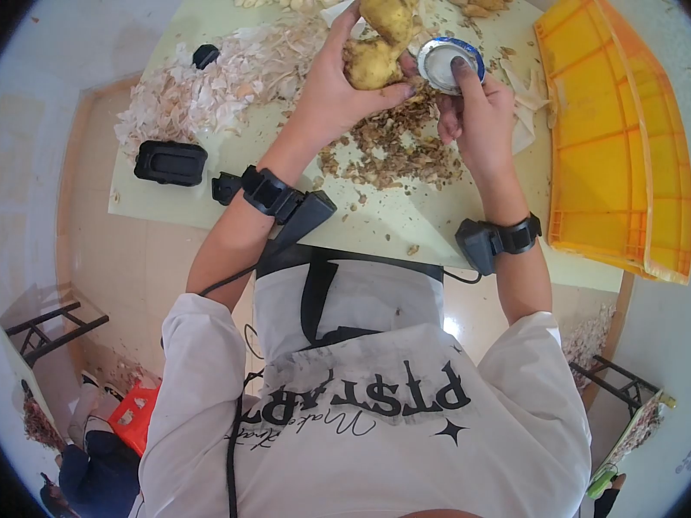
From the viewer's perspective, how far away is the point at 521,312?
28.8 centimetres

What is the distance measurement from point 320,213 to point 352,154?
0.088 m

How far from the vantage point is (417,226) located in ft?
1.009

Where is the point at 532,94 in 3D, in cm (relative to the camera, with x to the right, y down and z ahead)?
(28.4, -24.9, 27.0)

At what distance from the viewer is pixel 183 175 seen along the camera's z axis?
26.5cm

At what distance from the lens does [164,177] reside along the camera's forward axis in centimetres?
26.5

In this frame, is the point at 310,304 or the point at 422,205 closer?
the point at 422,205

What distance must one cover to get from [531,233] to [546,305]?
4.60 inches

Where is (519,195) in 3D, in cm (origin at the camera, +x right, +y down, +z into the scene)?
(17.3, -6.2, 21.8)

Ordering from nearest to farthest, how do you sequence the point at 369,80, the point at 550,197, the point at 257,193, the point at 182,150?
the point at 369,80
the point at 257,193
the point at 182,150
the point at 550,197

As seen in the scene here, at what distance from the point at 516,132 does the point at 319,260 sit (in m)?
0.380

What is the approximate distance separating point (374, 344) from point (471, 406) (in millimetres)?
174

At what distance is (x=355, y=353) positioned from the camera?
0.365m

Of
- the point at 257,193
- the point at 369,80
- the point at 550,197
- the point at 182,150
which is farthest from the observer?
the point at 550,197

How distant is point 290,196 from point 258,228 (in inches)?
1.83

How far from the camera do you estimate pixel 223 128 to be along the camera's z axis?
279 mm

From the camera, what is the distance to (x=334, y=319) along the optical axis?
40.8 centimetres

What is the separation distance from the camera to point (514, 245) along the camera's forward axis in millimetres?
247

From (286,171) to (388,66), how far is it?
0.438ft

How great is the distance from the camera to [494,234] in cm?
25.4

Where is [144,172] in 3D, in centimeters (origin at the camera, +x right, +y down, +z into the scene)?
(-26.9, -11.1, 26.4)

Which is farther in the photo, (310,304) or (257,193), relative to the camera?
(310,304)

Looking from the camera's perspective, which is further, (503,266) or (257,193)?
(503,266)
